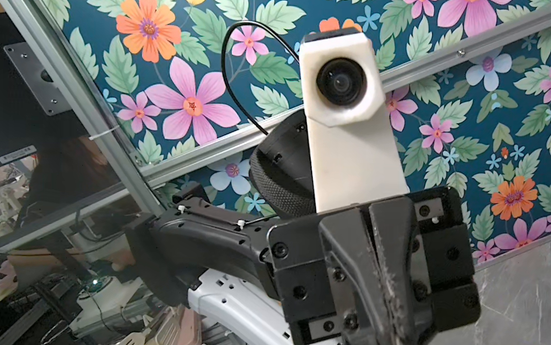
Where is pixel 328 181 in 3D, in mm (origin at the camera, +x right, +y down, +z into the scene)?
(30, 4, 196)

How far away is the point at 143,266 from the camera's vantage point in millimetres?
457

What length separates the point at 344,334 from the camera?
164mm

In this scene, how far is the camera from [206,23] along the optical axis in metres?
0.652

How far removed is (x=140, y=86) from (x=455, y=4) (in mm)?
536

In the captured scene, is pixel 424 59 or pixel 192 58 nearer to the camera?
pixel 424 59

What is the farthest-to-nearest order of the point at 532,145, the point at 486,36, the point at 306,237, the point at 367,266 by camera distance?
the point at 532,145, the point at 486,36, the point at 306,237, the point at 367,266

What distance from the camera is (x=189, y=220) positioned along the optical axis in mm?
431

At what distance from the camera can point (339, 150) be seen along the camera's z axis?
0.194 m

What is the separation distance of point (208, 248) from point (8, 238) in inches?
24.20

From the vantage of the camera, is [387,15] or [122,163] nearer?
[387,15]

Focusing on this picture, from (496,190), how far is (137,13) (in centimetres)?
69.3

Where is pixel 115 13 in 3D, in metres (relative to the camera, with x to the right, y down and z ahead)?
(-0.220, -0.219, 0.668)

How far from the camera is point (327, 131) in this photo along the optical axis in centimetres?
19.6

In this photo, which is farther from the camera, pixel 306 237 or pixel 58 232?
pixel 58 232

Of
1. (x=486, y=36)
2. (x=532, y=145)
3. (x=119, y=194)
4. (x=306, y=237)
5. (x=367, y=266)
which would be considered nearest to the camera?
(x=367, y=266)

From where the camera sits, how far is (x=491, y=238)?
0.690 m

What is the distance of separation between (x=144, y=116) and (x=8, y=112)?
0.236m

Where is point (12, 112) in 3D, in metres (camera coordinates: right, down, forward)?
(-0.417, -0.088, 0.798)

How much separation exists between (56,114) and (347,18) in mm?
557

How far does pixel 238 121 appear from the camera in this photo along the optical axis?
2.267ft

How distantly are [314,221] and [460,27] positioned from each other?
0.567m

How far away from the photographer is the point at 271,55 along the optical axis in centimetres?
65.2
